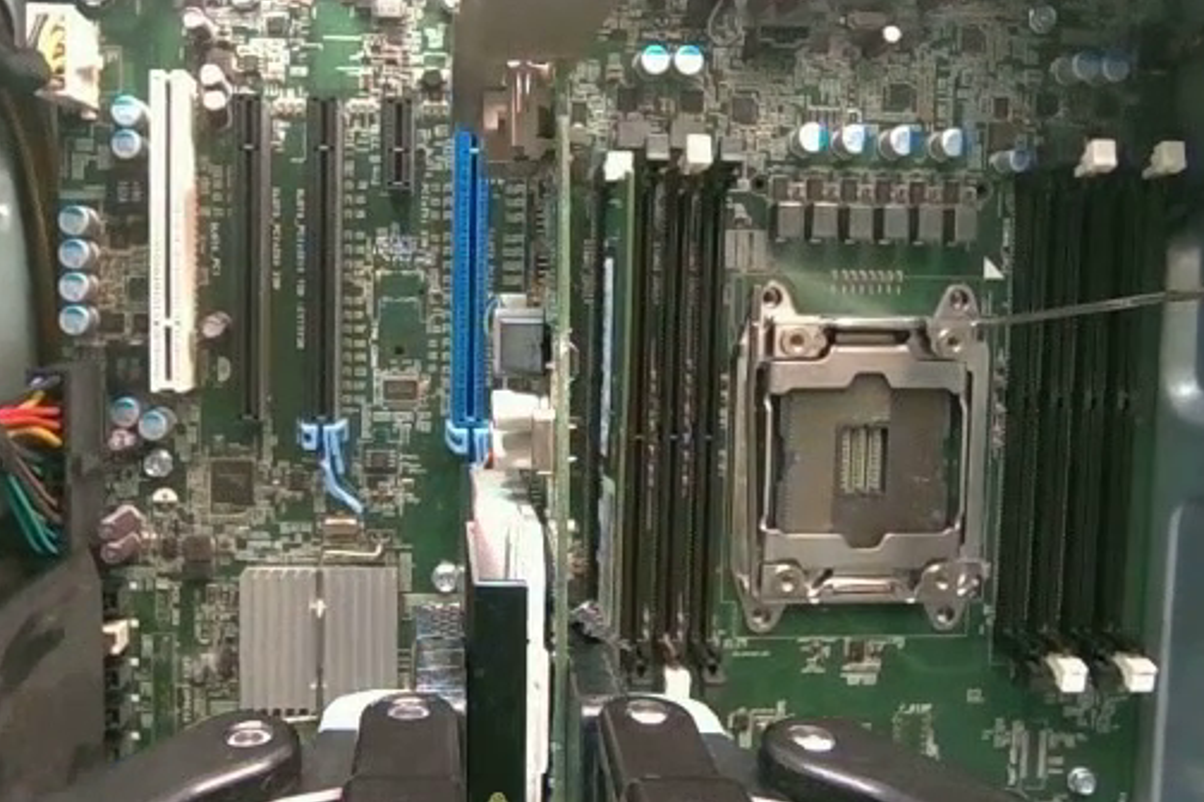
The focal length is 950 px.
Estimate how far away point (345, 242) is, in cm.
26.6
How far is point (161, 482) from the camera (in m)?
0.268
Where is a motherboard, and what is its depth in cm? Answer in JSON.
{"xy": [812, 171], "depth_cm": 27.0}
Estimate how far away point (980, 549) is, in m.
0.278
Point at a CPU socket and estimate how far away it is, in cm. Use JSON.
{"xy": [860, 410], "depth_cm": 27.3}
